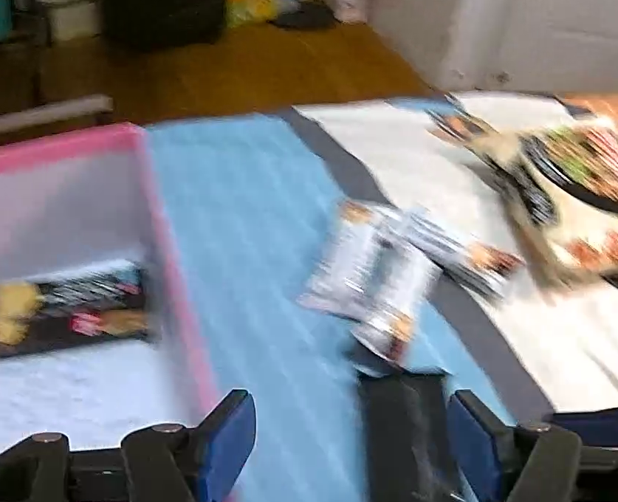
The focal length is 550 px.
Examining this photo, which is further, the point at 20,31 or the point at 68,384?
the point at 20,31

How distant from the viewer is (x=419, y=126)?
1.785 ft

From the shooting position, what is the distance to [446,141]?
0.53 m

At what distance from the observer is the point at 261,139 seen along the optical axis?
0.49m

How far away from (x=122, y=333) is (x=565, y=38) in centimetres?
153.2

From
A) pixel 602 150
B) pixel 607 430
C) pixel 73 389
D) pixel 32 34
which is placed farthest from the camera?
pixel 32 34

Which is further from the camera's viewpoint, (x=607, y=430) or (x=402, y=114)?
(x=402, y=114)

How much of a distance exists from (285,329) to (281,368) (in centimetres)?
2.9

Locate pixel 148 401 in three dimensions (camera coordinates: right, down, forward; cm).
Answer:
(-9.4, 8.6, 30.4)

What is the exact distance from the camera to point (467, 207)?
0.45 metres

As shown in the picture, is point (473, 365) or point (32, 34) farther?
point (32, 34)

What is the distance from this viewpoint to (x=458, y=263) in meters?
0.39

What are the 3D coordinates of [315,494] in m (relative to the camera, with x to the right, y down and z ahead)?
(0.002, 0.132, 0.279)

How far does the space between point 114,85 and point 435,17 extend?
868 millimetres

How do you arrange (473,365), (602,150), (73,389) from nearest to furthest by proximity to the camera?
(73,389) < (473,365) < (602,150)

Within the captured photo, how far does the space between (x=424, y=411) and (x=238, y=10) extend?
1514mm

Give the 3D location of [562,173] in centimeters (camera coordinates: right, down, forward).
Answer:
(20.7, -6.6, 41.6)

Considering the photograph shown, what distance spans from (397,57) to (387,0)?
19.2 cm

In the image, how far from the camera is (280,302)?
14.36 inches

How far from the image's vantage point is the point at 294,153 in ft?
1.57

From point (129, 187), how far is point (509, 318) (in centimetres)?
27.2

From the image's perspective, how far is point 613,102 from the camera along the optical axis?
2.093ft

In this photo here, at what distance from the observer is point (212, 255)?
1.269 feet
